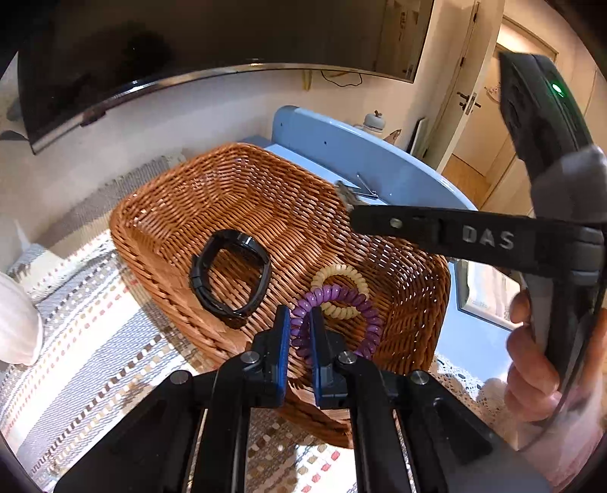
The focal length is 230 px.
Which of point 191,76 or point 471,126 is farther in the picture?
point 471,126

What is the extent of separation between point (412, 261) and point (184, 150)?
355 mm

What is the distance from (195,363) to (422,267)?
0.223 meters

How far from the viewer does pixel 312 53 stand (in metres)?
0.244

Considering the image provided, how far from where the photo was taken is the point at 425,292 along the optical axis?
185 millimetres

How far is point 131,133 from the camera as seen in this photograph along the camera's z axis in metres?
0.219

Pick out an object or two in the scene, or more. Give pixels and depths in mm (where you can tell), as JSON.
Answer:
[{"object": "striped woven cloth", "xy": [76, 341]}, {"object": "black bracelet", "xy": [231, 277]}, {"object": "purple spiral hair tie", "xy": [343, 296]}, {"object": "wicker basket", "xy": [235, 197], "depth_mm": 278}]

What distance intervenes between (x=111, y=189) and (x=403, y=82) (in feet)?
3.838

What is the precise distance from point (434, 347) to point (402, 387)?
0.322ft

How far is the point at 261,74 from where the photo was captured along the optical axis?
0.318m

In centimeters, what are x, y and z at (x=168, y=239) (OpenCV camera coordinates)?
(-14.4, -1.4, 22.3)

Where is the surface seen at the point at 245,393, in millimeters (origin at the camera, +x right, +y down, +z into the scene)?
(-19, 46, 65)

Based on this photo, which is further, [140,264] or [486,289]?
[486,289]

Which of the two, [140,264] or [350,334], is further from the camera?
[350,334]

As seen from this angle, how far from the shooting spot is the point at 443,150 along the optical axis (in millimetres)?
1299

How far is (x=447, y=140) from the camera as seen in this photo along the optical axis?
3.992ft

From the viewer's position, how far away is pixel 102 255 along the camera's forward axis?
0.666 ft

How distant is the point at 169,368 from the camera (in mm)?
157
